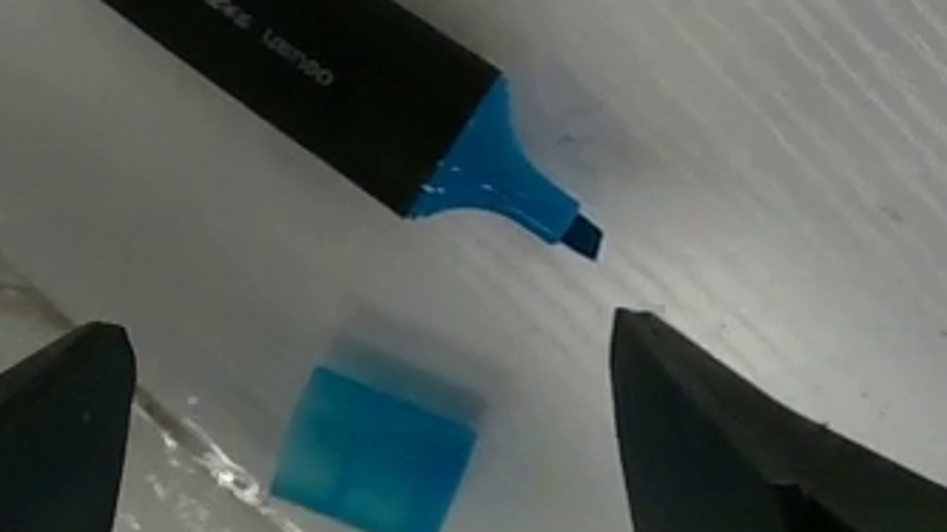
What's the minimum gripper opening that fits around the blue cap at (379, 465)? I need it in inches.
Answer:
About 1.2 inches.
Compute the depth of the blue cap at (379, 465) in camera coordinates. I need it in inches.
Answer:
I'd estimate 7.6 inches.
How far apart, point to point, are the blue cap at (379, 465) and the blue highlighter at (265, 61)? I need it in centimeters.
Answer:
The distance is about 7.2 centimeters.
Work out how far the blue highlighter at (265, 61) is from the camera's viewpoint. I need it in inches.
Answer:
The blue highlighter at (265, 61) sits about 6.5 inches away.
